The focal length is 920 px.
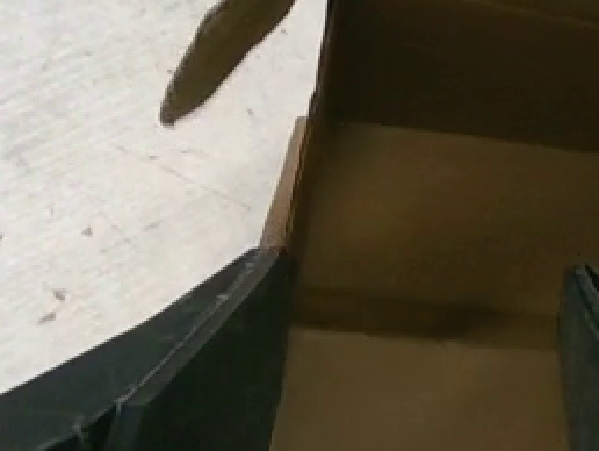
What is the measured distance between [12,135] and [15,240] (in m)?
0.035

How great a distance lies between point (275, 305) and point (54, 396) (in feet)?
0.180

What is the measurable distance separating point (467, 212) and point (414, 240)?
16mm

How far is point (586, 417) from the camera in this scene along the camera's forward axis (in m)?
0.115

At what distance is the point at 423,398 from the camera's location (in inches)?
5.78

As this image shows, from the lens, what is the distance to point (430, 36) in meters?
0.190

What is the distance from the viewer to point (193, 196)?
273 millimetres

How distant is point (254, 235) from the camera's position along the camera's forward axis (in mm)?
268

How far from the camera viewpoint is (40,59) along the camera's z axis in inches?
11.64

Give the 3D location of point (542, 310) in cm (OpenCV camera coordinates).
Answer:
(6.3, 2.2, 23.4)

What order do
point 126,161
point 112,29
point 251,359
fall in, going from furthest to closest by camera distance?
point 112,29, point 126,161, point 251,359

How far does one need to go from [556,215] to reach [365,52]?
72 mm

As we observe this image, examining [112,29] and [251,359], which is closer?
[251,359]

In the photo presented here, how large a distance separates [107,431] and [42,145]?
210 mm

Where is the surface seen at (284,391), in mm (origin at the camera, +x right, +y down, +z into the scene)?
(-2, 26, 149)

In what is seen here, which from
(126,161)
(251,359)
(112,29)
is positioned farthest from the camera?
(112,29)

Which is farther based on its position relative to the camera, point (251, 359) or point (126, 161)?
point (126, 161)

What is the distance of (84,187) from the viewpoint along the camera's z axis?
275mm

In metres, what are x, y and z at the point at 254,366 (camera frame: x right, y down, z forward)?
(-0.006, 0.020, 0.134)

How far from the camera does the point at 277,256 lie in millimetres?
145

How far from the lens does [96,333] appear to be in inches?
10.03

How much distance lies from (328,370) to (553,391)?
36mm
